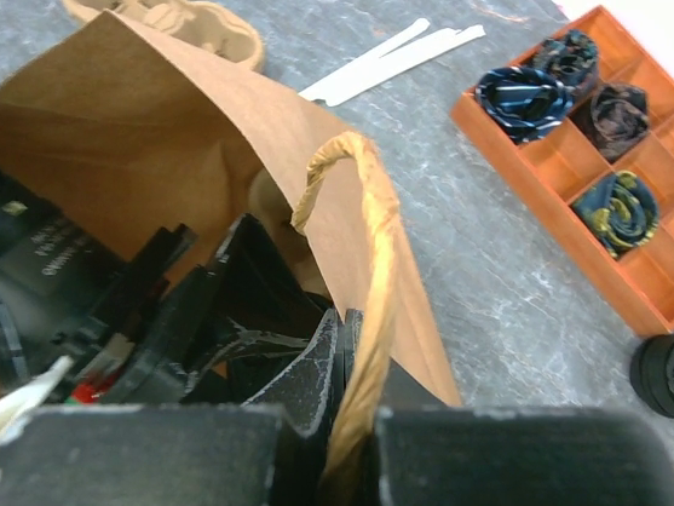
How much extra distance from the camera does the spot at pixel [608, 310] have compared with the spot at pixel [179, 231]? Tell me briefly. It's 327 mm farther away.
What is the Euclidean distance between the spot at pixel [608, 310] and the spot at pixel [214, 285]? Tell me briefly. Estimated: 515 mm.
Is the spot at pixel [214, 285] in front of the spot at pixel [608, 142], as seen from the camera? yes
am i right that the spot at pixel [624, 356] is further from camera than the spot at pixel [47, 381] yes
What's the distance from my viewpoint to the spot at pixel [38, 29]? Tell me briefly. It's roughly 542 mm from the lens.
